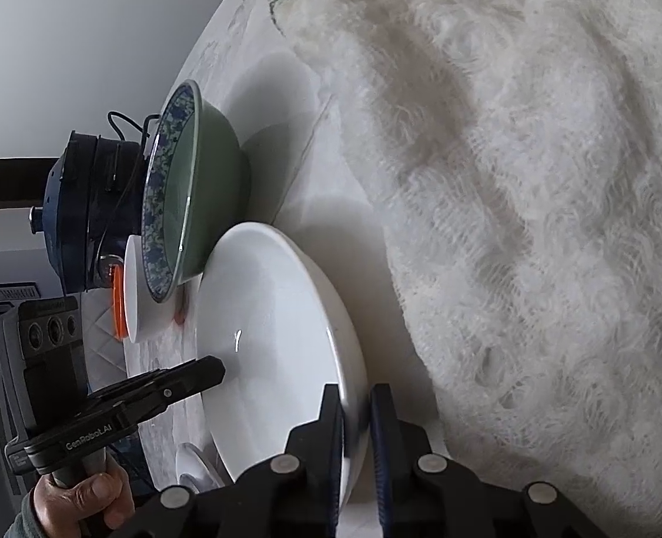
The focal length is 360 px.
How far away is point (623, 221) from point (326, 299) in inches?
3.73

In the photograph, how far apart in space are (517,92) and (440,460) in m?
0.10

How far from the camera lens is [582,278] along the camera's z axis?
0.07 m

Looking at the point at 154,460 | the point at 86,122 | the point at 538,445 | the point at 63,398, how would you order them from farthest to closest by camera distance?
the point at 86,122 → the point at 154,460 → the point at 63,398 → the point at 538,445

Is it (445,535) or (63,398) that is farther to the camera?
(63,398)

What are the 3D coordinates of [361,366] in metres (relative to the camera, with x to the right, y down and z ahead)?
(0.010, 0.033, 0.120)

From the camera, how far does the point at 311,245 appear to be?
185mm

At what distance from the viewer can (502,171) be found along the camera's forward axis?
0.09m

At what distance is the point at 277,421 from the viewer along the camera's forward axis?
19.1cm

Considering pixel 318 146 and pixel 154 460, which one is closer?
pixel 318 146

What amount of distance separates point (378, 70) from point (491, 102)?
0.03 metres

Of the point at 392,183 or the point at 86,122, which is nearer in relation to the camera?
the point at 392,183

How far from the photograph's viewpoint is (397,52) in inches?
3.57

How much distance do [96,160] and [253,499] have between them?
60.8cm

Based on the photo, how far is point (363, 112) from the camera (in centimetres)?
9.1

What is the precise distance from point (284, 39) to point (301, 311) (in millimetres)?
198

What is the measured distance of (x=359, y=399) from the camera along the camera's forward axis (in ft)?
0.37

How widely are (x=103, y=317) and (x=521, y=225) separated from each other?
4.623ft

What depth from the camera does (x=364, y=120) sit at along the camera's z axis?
0.301 feet

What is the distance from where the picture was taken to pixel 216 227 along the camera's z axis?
0.647ft

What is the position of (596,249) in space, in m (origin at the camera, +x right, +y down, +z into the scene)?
(0.062, -0.006, 0.068)

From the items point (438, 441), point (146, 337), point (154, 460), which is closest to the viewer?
point (438, 441)

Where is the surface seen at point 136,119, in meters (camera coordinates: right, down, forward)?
(-0.692, -0.539, 1.064)
